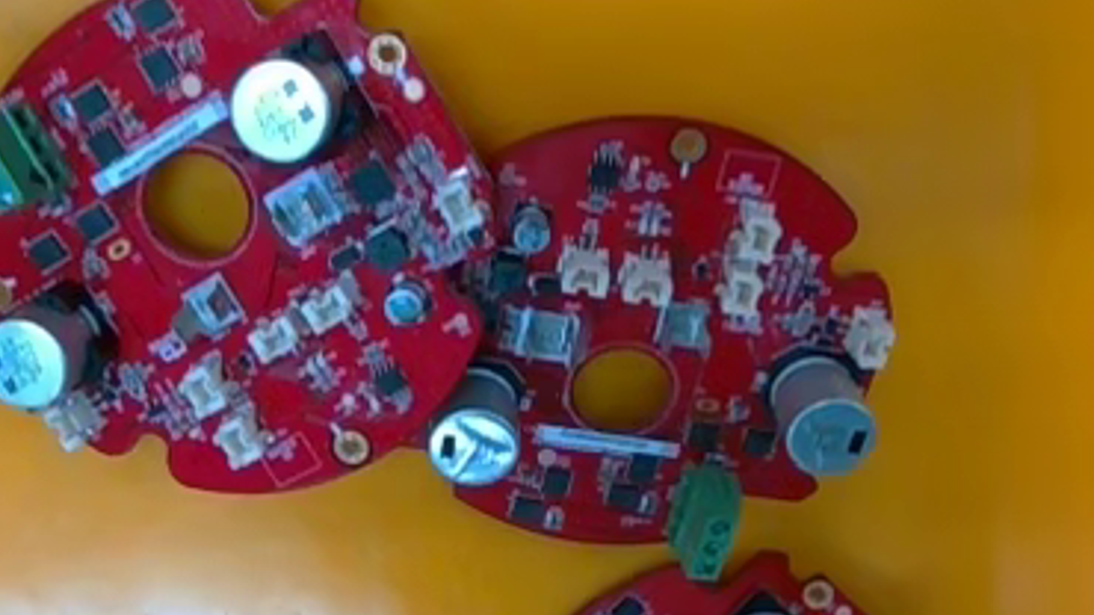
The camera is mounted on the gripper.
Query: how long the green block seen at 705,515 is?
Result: 2.2 cm
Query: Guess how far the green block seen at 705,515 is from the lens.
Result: 21.8 cm
